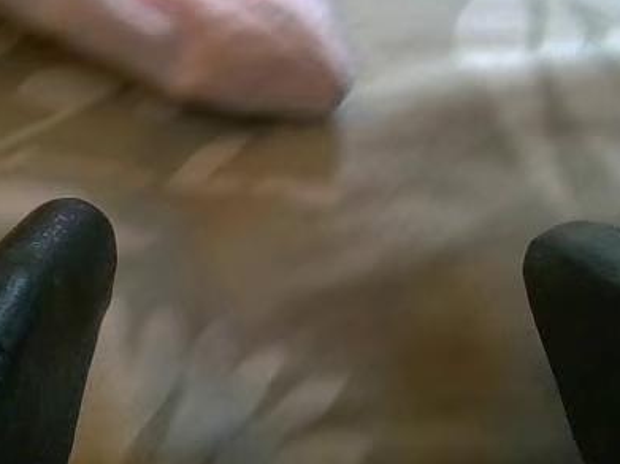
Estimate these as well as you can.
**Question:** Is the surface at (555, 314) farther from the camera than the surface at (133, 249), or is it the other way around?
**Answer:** The surface at (133, 249).

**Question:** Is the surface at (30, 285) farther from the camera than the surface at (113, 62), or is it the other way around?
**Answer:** The surface at (113, 62).

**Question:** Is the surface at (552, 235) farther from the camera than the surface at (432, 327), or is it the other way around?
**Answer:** The surface at (432, 327).

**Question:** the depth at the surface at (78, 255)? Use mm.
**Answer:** About 86 mm.

